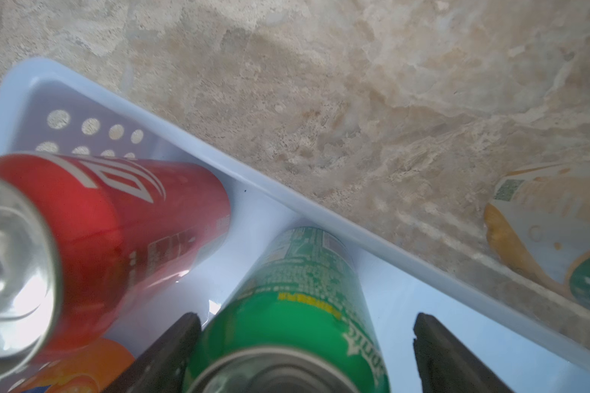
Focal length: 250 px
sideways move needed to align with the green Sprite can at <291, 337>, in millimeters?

4 left

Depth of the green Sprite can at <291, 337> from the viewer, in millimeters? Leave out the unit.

65

